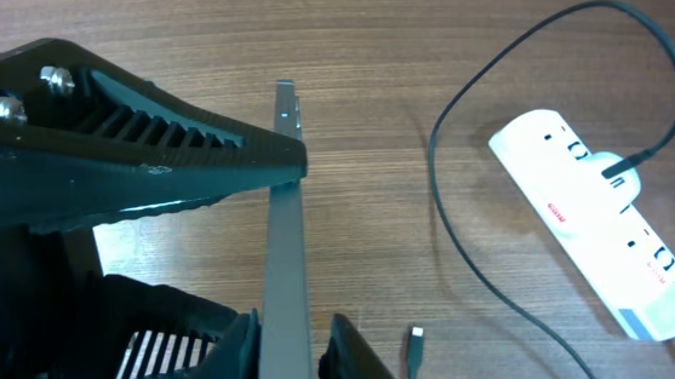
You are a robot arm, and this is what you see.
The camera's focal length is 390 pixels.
Q1. Cutting the print down the middle and keeping only the right piece, would you still have most of the socket at (588, 230)?
A1. yes

Q2. Suppose a sheet of paper hides the photo's right half. Would most of the socket at (588, 230) be hidden?
A2. yes

